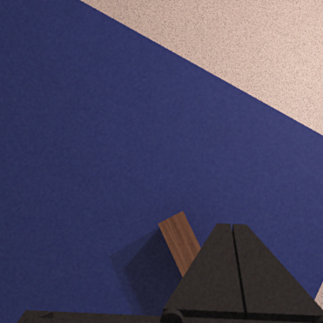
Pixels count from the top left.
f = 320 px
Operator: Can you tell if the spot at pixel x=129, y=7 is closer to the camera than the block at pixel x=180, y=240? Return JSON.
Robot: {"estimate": false}
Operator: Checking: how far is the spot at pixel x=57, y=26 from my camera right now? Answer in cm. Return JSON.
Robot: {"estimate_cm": 54.3}
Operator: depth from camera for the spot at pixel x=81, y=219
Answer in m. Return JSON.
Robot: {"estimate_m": 0.469}
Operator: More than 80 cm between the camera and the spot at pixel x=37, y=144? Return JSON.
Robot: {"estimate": false}
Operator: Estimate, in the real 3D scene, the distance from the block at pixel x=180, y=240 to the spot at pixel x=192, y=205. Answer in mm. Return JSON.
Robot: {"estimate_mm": 72}
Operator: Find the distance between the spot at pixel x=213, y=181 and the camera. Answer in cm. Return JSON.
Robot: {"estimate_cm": 46.0}
